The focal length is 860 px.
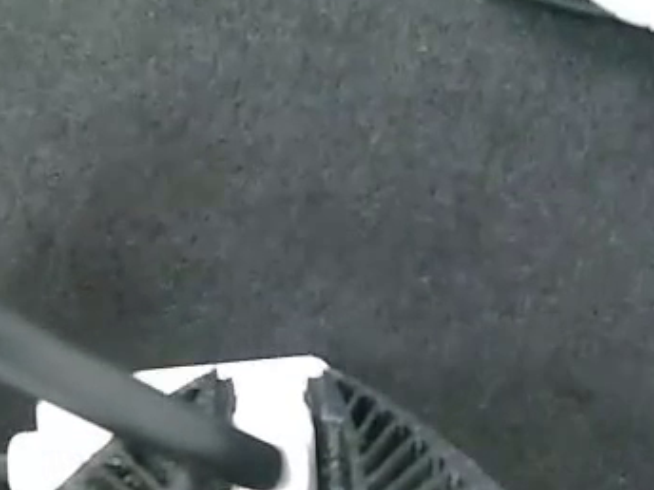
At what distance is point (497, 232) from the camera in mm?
160

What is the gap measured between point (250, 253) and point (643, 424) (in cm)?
7.8

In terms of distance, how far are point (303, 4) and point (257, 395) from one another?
0.08 m

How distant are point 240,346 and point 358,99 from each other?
5.2cm

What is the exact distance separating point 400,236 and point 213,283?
0.04 m

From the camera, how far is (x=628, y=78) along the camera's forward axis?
0.16 meters

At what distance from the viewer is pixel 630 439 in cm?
15.1

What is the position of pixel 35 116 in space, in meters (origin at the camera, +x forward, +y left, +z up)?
(0.171, 0.057, 0.025)

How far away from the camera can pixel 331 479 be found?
0.12 meters

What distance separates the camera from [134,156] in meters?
0.17

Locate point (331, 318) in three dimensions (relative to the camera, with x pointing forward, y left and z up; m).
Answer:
(0.159, -0.001, -0.014)

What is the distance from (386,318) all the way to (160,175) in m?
0.05

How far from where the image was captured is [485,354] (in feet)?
0.51

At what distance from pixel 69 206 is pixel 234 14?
49mm

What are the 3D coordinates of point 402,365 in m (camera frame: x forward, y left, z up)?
(0.157, -0.014, -0.022)

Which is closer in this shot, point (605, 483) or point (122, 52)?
point (605, 483)

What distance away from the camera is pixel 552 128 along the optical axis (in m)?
0.16

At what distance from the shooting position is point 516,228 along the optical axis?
16.0 centimetres

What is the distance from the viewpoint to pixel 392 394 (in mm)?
156
